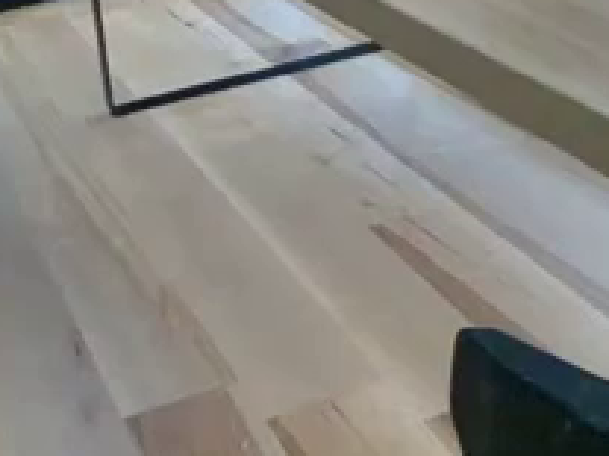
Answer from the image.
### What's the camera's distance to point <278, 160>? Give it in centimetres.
Its depth is about 48.4cm.

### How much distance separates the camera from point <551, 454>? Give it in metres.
The depth is 0.090m.

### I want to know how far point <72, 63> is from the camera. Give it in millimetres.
Its depth is about 609mm.

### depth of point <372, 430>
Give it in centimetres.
The depth is 32.3cm.

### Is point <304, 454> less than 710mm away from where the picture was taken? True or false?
True

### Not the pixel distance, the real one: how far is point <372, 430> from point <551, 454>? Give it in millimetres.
I get 238mm.

